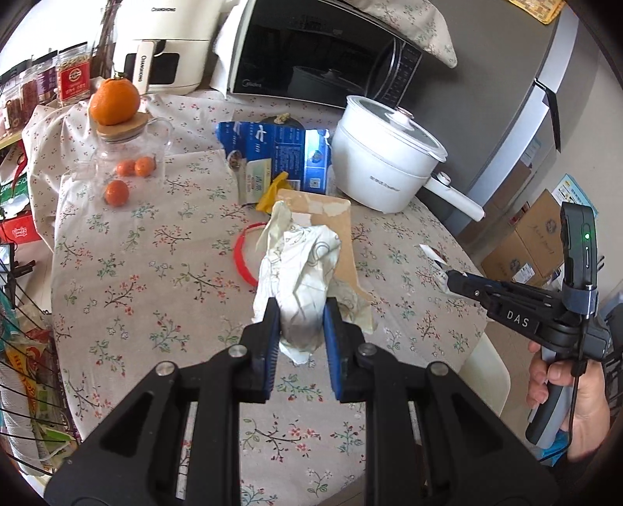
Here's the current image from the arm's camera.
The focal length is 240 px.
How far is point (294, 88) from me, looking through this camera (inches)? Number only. 17
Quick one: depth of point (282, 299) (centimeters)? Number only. 12
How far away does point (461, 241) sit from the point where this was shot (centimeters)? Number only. 70
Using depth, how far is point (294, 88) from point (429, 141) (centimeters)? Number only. 30
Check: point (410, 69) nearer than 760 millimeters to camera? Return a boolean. true
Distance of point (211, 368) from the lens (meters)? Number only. 0.07
